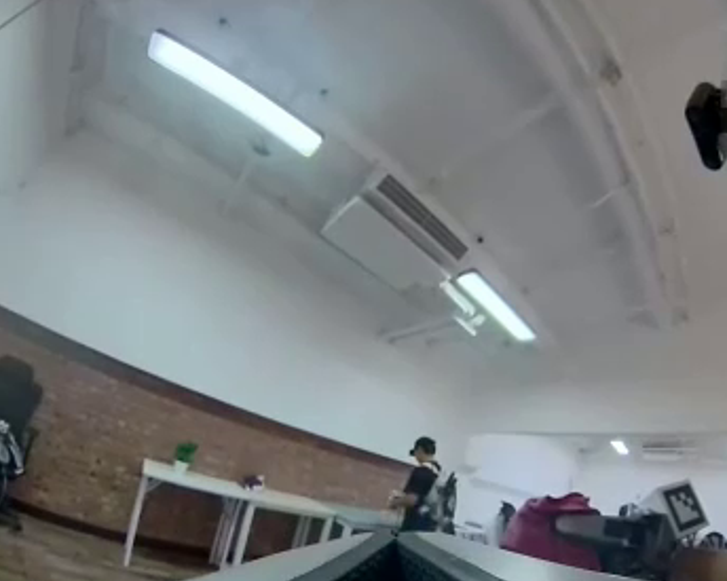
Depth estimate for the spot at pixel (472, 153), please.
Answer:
245.4 cm
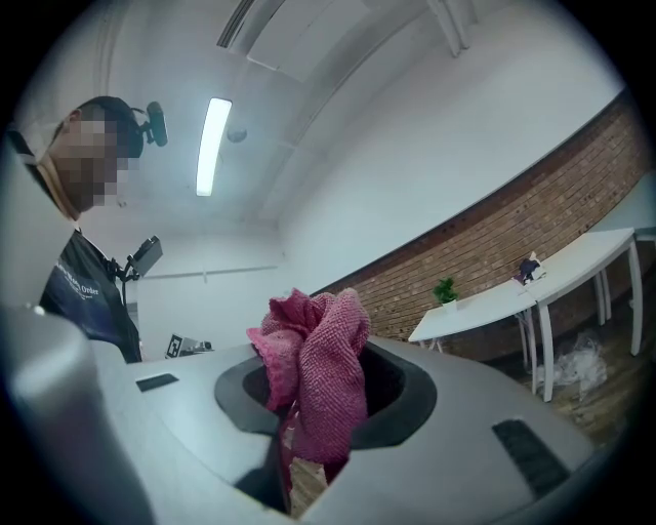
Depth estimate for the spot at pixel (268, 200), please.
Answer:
260.1 cm
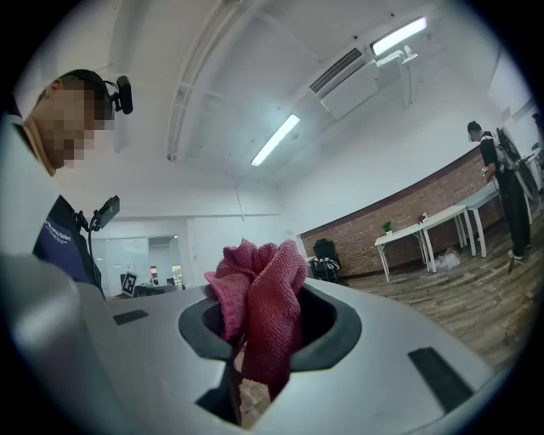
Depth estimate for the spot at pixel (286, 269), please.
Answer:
8.5 cm
